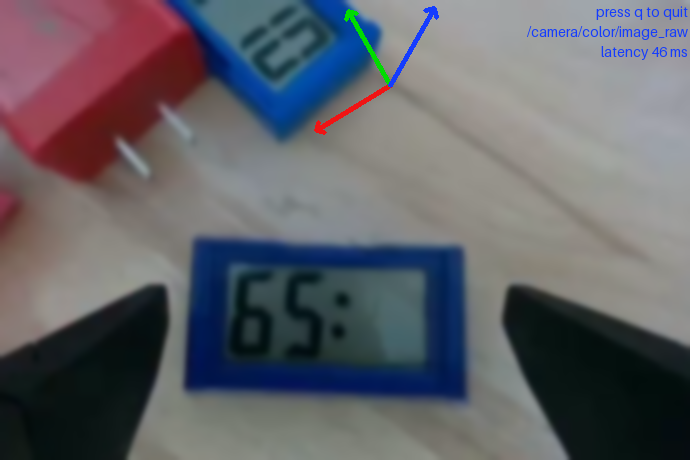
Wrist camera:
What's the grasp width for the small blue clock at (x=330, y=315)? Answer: ~3.1 cm.
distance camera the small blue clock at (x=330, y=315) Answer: ~10.5 cm.
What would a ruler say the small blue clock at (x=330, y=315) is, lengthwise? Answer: ~6.1 cm.
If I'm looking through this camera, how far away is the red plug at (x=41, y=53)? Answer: ~9.6 cm.
